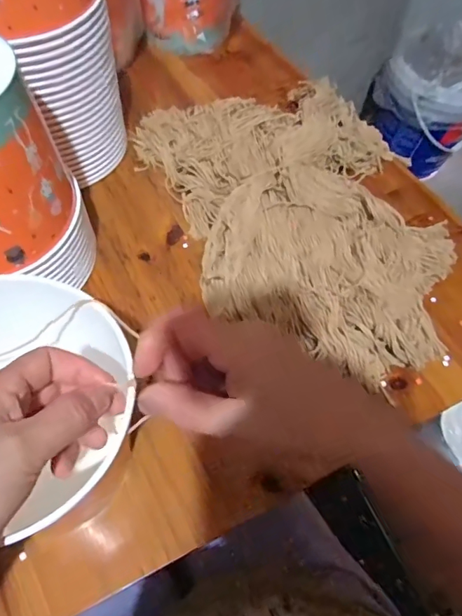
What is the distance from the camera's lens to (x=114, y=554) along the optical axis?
340 millimetres

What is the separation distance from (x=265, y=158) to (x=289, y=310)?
17.9cm

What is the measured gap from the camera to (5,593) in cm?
32.0

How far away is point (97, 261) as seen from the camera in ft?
1.549

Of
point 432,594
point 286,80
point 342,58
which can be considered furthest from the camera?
point 342,58

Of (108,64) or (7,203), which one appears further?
(108,64)

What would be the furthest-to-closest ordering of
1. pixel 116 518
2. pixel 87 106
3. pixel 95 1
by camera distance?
pixel 87 106 → pixel 95 1 → pixel 116 518

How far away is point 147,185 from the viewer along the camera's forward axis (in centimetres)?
52.6

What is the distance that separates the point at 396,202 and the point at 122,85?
40.1 centimetres

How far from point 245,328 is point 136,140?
0.975ft

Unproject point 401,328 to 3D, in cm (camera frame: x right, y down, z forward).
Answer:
(14.7, 1.7, 41.1)

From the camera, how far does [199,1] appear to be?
610 millimetres

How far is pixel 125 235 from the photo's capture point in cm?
48.8

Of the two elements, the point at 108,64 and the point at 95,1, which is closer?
the point at 95,1

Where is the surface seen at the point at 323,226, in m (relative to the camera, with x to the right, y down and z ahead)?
(0.088, -0.081, 0.452)

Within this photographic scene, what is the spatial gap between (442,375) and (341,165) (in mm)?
257

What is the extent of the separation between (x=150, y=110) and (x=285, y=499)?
1.632 ft

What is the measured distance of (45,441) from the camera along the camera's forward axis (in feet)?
0.672

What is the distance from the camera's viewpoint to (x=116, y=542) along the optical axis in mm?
343

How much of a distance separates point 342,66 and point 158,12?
0.953m

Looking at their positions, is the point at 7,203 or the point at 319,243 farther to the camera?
the point at 319,243

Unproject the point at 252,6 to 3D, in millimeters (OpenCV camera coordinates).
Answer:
(61, -959, 1420)

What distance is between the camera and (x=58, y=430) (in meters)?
0.211
